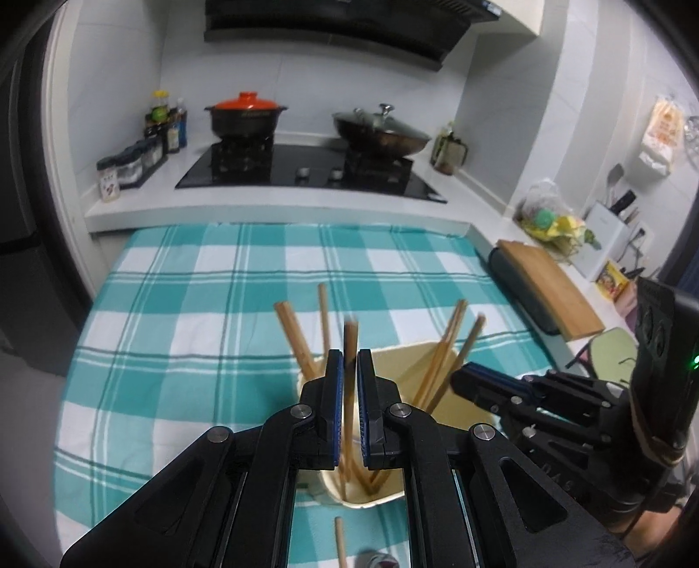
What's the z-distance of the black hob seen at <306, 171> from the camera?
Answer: roughly 64.5 centimetres
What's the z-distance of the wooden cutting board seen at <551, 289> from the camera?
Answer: roughly 48.3 centimetres
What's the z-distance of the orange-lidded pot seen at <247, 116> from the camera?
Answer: roughly 58.1 centimetres
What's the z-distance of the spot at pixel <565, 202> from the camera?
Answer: roughly 69.0 centimetres
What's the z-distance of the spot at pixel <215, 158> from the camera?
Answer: roughly 63.6 centimetres
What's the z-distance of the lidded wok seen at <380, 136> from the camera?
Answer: roughly 65.3 centimetres
